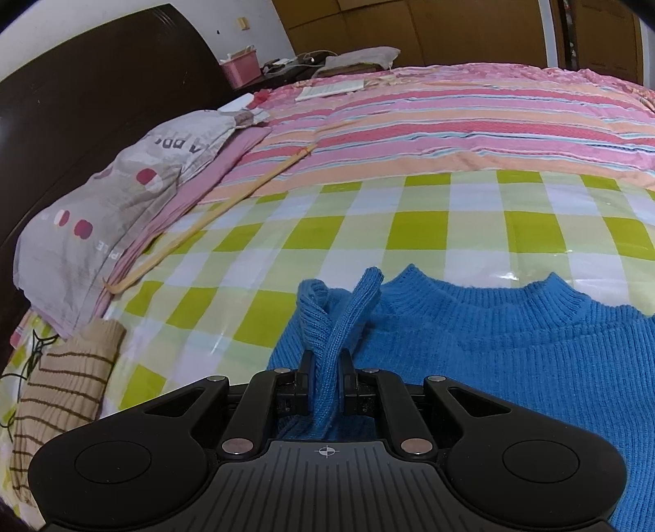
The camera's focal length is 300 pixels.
### Is the spot at pixel (x=455, y=85) or the spot at pixel (x=428, y=132) the nearer one?
It looks like the spot at pixel (x=428, y=132) is nearer.

### Give the 3D distance separating the spot at pixel (x=428, y=132) and the spot at pixel (x=343, y=21).
Straight line: 1.735 m.

### Let me know the depth of the spot at pixel (x=484, y=206).
Looks like 0.274 m.

### How far away from the viewer does the spot at pixel (x=343, y=21) sit?
Its depth is about 1.418 m.

### Compare the depth of the spot at pixel (x=202, y=195) and the spot at pixel (x=325, y=75); which is closer to the camera?
That's the spot at pixel (x=202, y=195).

### I want to know how far the spot at pixel (x=454, y=113) is from the camera.
It's 0.461 m away.

### If you stretched a string from the spot at pixel (x=484, y=206) straight to the spot at pixel (x=454, y=113), how long would it be?
About 0.306 m, straight-line.

